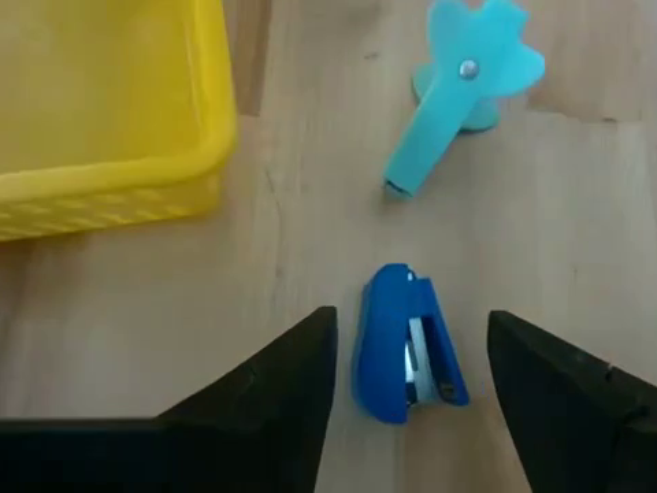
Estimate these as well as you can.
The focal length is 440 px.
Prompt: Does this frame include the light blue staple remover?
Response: Yes.

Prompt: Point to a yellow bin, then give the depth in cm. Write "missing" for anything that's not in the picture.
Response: column 69, row 123, 13.6 cm

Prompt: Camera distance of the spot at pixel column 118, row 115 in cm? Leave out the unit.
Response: 13.7

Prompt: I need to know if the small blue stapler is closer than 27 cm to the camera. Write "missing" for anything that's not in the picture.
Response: Yes.

